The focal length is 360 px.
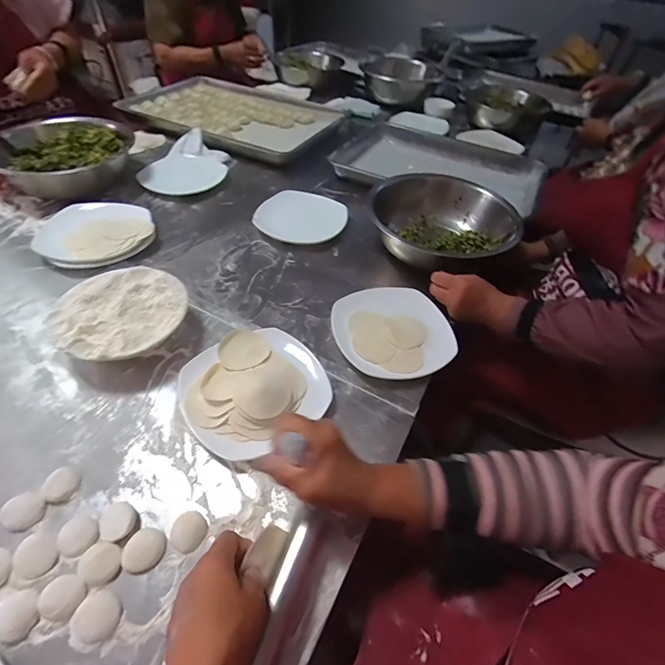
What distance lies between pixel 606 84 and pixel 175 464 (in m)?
1.89

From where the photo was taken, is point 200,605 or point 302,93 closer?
point 200,605

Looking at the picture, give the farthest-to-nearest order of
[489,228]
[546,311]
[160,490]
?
[489,228] > [546,311] > [160,490]

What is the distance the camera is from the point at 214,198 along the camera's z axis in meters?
0.79

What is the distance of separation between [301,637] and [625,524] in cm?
29.2

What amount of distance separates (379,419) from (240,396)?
18.3cm

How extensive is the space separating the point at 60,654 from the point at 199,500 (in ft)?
0.50

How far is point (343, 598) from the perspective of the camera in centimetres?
42.4

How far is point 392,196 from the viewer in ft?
2.54

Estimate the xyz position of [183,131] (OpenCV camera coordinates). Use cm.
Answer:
(-40.0, -53.9, 96.0)

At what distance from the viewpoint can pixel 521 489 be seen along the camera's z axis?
0.34 metres

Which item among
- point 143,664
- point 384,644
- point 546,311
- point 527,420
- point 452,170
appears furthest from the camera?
point 452,170

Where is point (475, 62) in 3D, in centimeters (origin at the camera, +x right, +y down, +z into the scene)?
(65.7, -124.4, 165.1)

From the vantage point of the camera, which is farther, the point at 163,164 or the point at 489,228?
the point at 163,164

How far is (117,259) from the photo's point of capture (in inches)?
24.92

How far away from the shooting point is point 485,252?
609mm

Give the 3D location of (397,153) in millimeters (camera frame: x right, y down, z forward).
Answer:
(202, -553, 1108)

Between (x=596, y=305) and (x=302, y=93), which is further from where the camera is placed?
(x=302, y=93)

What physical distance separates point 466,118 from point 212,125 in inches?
35.60

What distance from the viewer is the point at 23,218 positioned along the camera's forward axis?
711mm

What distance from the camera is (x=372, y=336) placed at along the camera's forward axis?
541mm

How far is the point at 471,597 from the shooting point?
33.4 centimetres

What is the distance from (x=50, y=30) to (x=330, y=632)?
1395 mm
